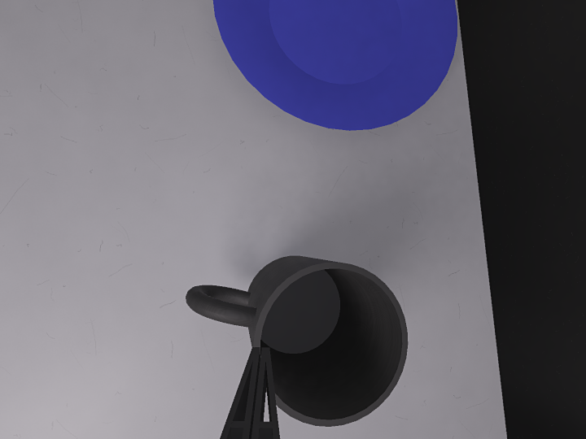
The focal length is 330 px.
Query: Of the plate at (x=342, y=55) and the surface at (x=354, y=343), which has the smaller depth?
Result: surface at (x=354, y=343)
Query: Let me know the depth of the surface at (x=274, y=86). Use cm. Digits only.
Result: 24.5
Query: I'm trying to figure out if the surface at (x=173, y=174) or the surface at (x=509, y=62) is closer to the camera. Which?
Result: surface at (x=173, y=174)
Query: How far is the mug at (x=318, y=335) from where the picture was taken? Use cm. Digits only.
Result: 24.7
